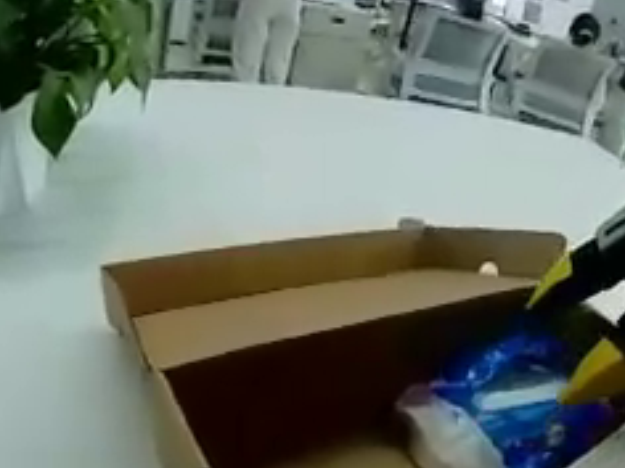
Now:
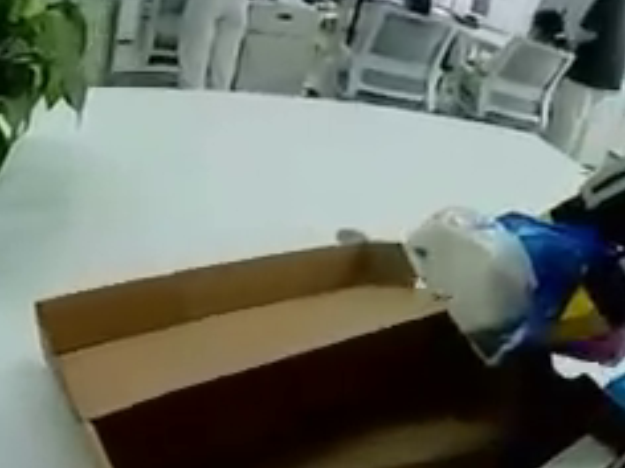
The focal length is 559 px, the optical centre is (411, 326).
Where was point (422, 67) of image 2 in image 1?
[475, 73]
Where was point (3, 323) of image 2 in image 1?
[67, 289]
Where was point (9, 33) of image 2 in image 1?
[73, 13]
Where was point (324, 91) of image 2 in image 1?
[377, 94]
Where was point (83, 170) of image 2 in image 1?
[145, 153]
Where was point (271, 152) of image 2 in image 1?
[332, 143]
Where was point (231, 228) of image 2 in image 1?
[295, 212]
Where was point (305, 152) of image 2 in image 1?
[366, 145]
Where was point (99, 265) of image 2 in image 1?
[163, 240]
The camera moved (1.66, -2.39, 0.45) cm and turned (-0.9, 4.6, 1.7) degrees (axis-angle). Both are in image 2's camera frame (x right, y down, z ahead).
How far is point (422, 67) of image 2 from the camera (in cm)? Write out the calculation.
In image 1: (475, 73)
Lens distortion: too large to triangulate
Depth by eye ≈ 263.9 cm
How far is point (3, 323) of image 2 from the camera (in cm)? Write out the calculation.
In image 1: (67, 289)
Lens distortion: too large to triangulate
Depth by eye ≈ 36.3 cm
